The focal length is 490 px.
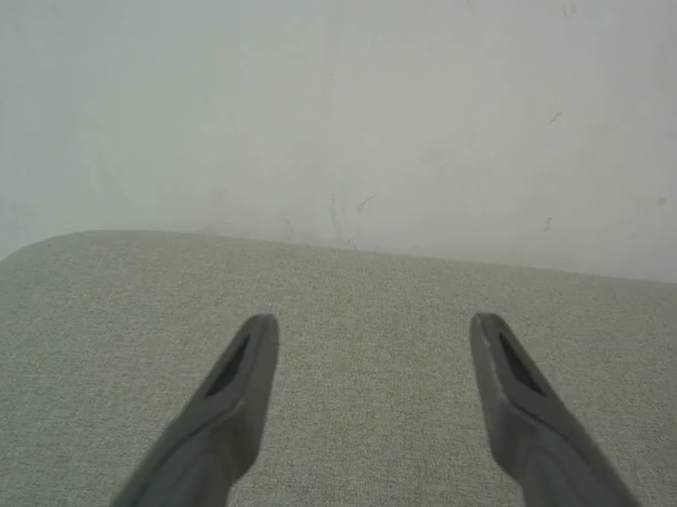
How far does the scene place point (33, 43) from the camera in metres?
0.57

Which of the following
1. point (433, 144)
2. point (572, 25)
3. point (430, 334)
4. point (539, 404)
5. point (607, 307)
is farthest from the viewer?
point (433, 144)

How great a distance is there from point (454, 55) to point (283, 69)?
0.603 feet

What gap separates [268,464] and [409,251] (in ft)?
1.35

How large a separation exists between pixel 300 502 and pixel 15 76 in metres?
0.59

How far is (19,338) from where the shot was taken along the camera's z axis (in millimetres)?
367

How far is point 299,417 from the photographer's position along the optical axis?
0.952 feet

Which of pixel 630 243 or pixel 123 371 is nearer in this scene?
pixel 123 371

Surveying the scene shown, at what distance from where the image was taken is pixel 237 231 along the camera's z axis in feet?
2.16

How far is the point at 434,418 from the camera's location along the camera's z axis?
11.37 inches

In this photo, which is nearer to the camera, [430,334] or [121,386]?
[121,386]

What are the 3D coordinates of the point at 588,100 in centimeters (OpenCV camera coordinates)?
(26.7, -16.5, 50.6)

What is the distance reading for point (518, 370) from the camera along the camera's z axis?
0.270 ft

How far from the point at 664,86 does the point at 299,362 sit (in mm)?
472

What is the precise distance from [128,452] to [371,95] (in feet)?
1.36

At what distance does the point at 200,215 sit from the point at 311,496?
1.548 feet

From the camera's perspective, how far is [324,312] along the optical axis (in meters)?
0.38

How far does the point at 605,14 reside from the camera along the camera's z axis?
0.46 m

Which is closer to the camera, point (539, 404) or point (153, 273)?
point (539, 404)

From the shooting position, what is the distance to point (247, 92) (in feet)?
1.84

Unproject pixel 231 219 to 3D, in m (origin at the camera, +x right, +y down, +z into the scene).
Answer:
(-0.138, -0.042, 0.653)

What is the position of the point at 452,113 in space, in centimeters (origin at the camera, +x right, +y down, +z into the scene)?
(12.5, -15.4, 53.7)

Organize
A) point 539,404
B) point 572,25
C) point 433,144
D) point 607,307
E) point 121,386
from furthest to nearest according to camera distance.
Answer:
point 433,144 > point 572,25 > point 607,307 > point 121,386 > point 539,404
